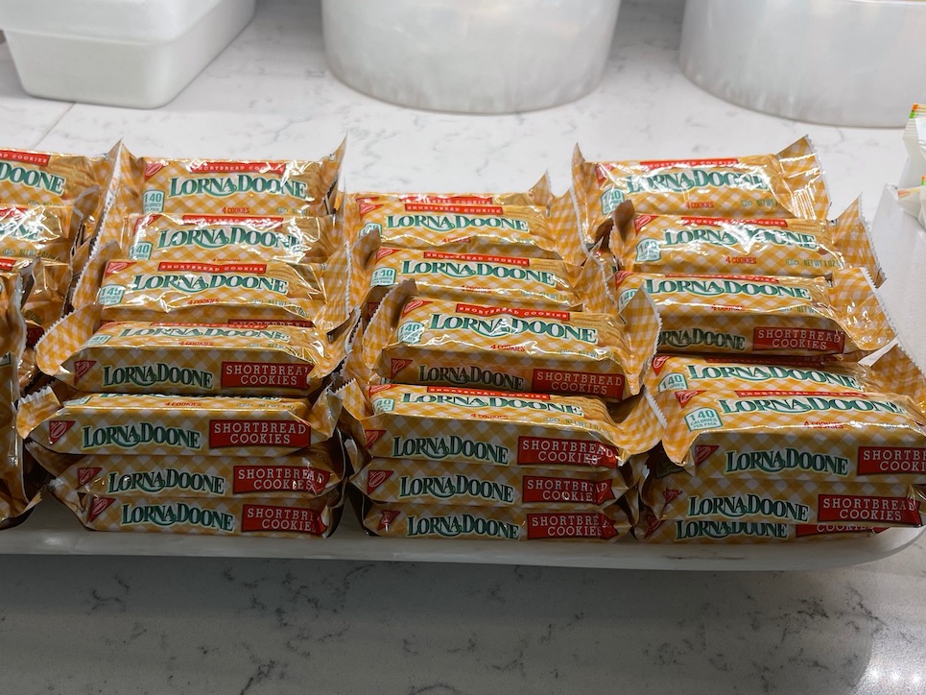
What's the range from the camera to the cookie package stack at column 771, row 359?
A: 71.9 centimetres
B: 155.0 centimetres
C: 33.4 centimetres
A

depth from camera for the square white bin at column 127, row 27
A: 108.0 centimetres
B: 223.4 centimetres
A

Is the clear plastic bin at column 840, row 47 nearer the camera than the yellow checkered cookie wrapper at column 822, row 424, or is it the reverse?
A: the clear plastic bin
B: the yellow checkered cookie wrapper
B

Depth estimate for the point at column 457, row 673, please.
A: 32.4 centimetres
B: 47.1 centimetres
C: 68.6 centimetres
C

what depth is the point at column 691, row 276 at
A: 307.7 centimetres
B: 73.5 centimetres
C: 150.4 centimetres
B

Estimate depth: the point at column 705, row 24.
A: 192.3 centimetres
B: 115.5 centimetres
B

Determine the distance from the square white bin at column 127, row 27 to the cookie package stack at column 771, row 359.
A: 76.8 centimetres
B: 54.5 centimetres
B

